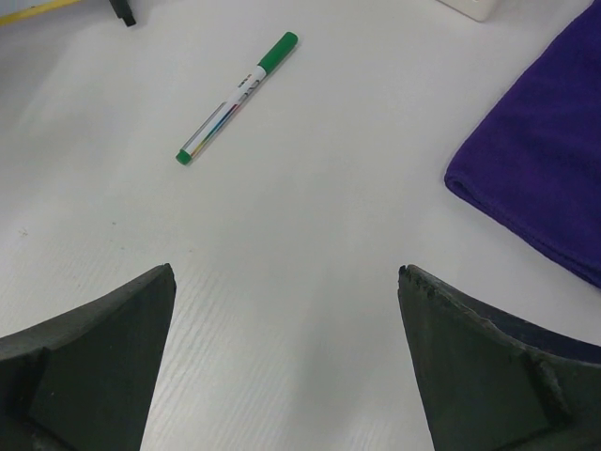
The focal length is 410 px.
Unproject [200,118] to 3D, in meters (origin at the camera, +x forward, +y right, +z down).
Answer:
(0.316, -0.078, -0.084)

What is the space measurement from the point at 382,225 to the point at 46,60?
316 millimetres

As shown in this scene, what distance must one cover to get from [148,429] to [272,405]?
7.7 centimetres

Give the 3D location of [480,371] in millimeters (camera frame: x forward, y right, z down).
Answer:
(86, 38, 31)

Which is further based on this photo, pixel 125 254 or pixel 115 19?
pixel 115 19

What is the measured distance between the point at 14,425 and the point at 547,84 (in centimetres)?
35.3

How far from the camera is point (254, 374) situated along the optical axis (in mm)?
252

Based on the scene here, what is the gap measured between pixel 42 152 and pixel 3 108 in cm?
6.1

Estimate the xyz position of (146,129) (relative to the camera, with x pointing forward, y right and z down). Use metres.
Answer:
(0.314, -0.120, -0.075)

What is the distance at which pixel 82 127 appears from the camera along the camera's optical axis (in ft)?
1.039

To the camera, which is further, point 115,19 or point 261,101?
point 115,19

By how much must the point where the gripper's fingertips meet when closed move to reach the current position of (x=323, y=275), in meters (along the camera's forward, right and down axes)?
(0.122, 0.021, 0.016)

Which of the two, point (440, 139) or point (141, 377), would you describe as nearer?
point (141, 377)

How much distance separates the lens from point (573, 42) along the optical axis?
0.309 m

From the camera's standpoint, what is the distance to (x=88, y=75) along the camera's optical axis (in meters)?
0.334

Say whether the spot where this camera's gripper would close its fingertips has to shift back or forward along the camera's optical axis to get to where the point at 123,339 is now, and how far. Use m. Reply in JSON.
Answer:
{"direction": "back", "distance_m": 0.047}

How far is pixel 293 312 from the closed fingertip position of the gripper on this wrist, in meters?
0.121

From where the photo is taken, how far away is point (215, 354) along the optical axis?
0.256 m

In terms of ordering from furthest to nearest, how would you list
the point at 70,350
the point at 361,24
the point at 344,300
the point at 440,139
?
the point at 361,24, the point at 440,139, the point at 344,300, the point at 70,350

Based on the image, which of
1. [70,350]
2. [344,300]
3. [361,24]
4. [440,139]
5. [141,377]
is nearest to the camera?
[70,350]

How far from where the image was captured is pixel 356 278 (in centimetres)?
27.0

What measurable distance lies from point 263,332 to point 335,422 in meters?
0.069

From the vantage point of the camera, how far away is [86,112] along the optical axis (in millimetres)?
322

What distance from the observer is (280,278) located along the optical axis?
0.891ft

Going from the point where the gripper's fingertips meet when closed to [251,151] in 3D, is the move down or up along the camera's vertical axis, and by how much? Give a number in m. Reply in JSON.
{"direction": "up", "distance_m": 0.073}

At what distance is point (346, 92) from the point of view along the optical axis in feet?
1.047

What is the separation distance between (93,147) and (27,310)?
12.8cm
